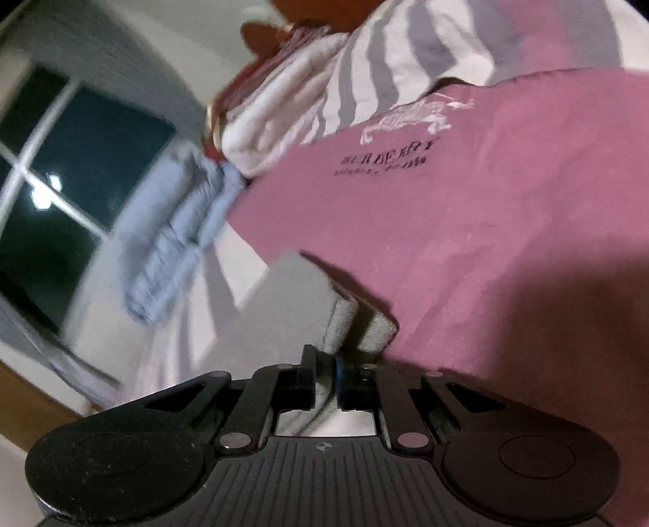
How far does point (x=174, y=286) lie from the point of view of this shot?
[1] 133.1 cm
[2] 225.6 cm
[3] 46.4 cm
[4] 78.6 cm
[4]
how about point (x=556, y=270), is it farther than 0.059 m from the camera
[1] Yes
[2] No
[1]
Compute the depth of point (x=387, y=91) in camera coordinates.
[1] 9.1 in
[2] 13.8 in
[2]
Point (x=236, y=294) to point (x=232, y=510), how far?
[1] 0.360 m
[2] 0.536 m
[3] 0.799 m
[1]
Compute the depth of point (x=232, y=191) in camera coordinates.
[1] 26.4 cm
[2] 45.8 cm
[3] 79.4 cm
[3]
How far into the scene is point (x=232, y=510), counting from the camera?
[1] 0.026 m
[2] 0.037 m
[2]
